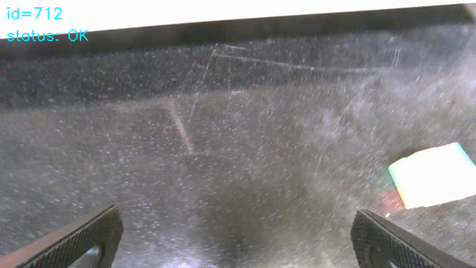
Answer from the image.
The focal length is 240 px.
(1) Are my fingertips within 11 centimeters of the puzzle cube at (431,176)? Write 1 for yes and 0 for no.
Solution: 0
